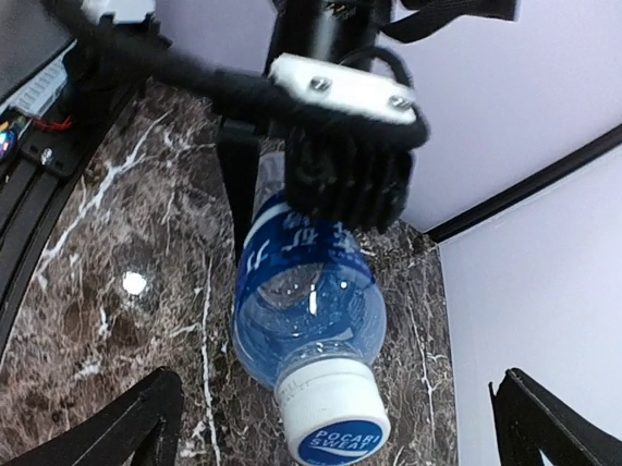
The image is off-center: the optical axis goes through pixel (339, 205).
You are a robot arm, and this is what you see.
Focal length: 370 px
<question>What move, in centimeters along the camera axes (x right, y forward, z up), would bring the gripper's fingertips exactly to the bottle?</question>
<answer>-1.0, 2.6, 1.4</answer>
